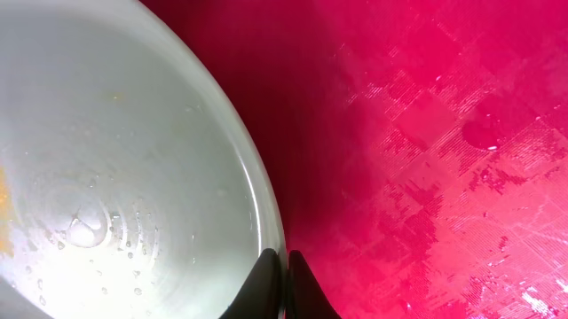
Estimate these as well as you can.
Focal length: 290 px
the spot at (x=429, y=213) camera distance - 0.091 meters
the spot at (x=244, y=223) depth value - 0.110 meters
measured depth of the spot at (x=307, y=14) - 0.085 meters
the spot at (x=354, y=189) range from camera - 0.096 meters
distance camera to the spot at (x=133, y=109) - 0.107 meters
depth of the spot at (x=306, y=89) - 0.091 meters
